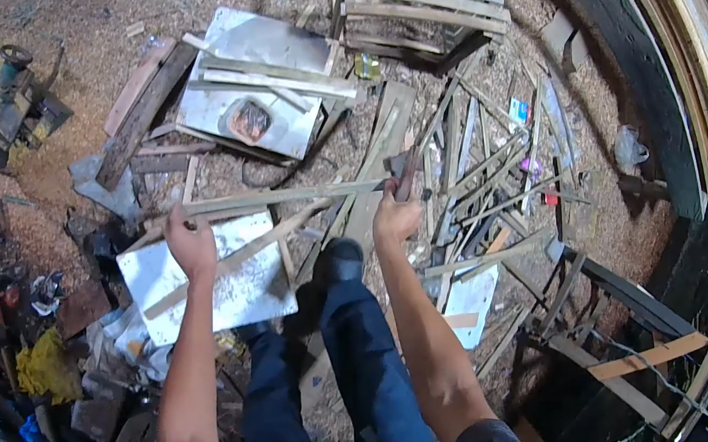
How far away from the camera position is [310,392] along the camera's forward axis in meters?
1.107

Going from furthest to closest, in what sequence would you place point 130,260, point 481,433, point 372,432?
point 130,260 > point 372,432 > point 481,433

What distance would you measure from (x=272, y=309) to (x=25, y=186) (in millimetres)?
853

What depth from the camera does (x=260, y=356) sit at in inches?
33.98

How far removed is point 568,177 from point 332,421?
138.9 centimetres

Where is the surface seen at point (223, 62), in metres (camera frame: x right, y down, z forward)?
(-0.284, -0.371, 0.672)

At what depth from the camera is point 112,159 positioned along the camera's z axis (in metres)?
0.789

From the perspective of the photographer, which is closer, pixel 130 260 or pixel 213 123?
pixel 130 260

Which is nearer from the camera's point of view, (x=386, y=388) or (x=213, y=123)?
(x=386, y=388)

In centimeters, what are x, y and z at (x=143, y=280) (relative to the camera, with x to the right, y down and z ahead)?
(-42.6, 12.2, 58.3)

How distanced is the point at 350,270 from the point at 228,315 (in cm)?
39.0

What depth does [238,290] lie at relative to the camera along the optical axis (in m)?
0.656

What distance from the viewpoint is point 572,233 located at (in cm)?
126.3

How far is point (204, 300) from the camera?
402 millimetres

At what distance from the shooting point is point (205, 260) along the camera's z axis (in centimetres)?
44.0

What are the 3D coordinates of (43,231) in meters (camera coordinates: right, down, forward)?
(-1.030, 0.025, 0.774)

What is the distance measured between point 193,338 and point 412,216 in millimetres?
359

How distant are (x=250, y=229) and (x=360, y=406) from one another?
421 mm

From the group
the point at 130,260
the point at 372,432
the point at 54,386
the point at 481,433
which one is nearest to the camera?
the point at 481,433

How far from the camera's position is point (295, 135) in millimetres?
765

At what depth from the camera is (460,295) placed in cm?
113.3

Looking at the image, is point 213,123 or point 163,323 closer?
point 163,323

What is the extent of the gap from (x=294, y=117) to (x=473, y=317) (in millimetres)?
919
